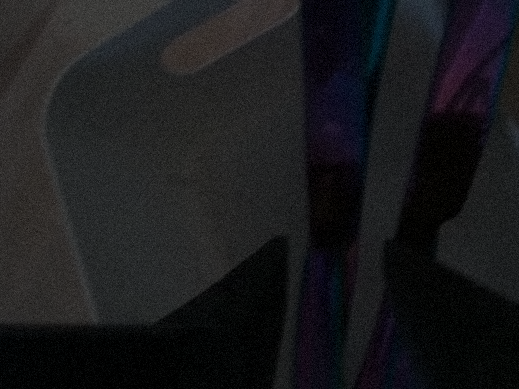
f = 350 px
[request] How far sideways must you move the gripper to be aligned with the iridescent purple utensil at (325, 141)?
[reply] 0.3 centimeters left
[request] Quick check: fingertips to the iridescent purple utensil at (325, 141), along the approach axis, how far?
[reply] 1.1 centimeters
